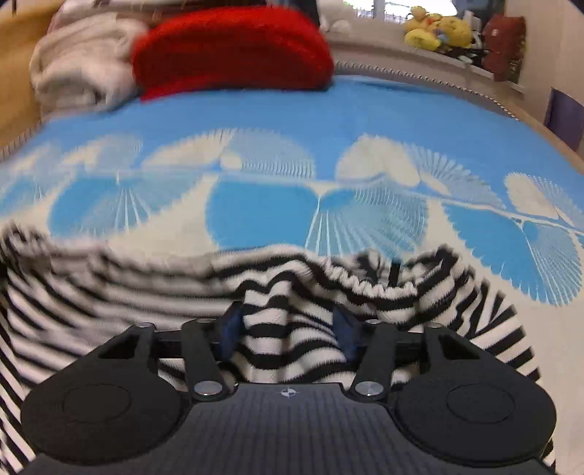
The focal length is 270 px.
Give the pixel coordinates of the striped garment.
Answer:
[277,322]

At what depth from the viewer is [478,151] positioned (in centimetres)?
45.1

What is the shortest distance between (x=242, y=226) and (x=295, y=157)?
0.162 meters

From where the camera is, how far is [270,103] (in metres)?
0.590

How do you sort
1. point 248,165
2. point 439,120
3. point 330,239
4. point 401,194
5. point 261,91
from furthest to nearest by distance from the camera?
point 261,91 → point 439,120 → point 248,165 → point 401,194 → point 330,239

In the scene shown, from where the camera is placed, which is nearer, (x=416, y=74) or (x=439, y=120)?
(x=439, y=120)

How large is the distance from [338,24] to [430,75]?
1.572 ft

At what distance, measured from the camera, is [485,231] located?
28.1 cm

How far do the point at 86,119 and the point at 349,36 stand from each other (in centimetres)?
109.5

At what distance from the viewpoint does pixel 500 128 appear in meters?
0.591

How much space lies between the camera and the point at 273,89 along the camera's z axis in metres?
0.681

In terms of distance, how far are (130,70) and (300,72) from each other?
55.3cm

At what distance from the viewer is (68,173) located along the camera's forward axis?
1.337ft

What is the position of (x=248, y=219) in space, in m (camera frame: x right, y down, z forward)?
(-0.043, -0.026, 0.299)

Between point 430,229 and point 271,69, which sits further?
point 271,69

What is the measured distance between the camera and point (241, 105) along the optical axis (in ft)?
1.920

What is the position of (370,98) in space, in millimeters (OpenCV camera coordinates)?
(222, -390, 638)

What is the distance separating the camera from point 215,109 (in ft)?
1.871
